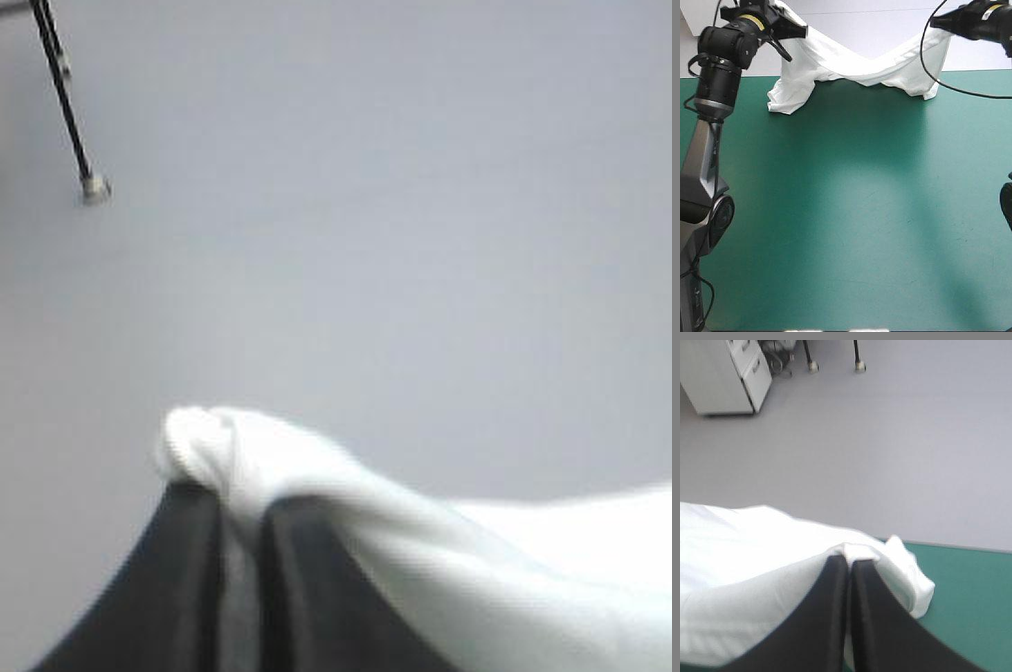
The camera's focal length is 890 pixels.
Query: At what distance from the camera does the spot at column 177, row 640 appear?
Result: 8 centimeters
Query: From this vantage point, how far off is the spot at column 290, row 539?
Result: 10 centimeters
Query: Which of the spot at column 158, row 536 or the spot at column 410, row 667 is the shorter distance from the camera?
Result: the spot at column 410, row 667
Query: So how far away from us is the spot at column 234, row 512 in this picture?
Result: 11 centimeters
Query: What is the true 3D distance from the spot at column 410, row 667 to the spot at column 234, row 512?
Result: 4 centimeters
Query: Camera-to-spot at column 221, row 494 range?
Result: 11 centimeters
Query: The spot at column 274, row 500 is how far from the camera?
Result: 11 centimeters
